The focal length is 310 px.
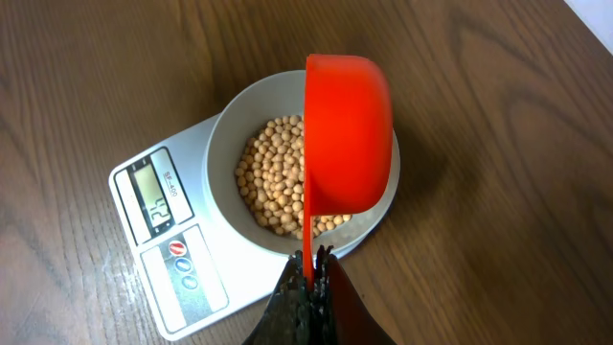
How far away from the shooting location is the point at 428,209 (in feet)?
0.863

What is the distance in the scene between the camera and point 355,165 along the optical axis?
0.302 feet

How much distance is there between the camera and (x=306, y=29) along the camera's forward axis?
309mm

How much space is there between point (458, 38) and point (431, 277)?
22.5 centimetres

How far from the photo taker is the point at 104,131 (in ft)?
0.963

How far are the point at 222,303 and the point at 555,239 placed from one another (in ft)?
0.893

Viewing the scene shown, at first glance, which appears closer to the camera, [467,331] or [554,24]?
[467,331]

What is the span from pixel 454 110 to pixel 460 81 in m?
0.030

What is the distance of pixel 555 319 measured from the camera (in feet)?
0.785

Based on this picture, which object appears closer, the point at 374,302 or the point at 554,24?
the point at 374,302

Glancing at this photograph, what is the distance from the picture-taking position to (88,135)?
0.293 metres

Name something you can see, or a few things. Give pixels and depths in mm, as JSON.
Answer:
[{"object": "red scoop", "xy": [347, 135], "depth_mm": 91}, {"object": "white bowl", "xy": [222, 135], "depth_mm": 204}, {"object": "white scale", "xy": [215, 287], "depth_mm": 236}]

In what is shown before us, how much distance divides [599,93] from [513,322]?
220 millimetres

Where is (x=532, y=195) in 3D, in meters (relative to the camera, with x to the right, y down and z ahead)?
(0.195, 0.022, 0.262)

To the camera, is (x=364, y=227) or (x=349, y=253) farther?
(x=349, y=253)

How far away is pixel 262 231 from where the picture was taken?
0.208m

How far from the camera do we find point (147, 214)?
0.839 ft

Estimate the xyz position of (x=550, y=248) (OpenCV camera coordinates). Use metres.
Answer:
(0.202, 0.064, 0.252)
